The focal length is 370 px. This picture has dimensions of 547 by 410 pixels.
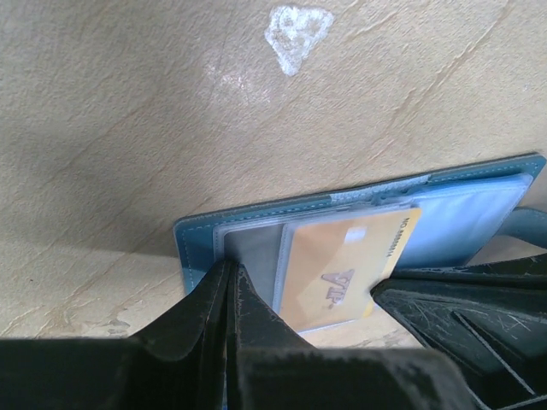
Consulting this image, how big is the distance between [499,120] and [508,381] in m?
0.118

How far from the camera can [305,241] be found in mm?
146

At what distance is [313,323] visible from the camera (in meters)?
0.195

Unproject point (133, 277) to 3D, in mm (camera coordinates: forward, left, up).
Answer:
(141, 55, -28)

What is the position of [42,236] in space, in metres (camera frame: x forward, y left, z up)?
(0.111, 0.073, -0.010)

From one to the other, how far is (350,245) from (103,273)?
9.9 centimetres

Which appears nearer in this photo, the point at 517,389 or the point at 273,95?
the point at 273,95

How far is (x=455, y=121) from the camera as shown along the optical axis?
13.3 centimetres

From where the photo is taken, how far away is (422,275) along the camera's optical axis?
183mm

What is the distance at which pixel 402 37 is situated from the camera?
101 mm

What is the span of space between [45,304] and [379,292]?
0.487 ft

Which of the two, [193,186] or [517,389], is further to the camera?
[517,389]

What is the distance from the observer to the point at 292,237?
0.143 metres

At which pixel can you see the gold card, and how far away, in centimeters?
(344,266), 16.6 centimeters

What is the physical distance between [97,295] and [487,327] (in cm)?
17.0

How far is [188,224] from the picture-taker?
126 millimetres

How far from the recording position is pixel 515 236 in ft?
0.680

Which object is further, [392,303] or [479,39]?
[392,303]
